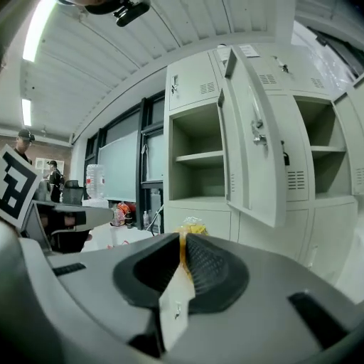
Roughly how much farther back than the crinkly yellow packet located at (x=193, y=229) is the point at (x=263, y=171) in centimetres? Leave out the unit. 3.4
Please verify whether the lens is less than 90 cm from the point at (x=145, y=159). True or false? False.
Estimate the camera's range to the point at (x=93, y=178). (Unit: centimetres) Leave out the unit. 116.7
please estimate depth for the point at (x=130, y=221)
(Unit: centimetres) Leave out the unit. 150.8
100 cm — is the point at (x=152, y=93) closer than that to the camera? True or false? False.
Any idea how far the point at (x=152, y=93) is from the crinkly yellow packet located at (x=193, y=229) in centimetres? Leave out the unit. 213.2
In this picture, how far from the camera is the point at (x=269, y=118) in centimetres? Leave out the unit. 12.6
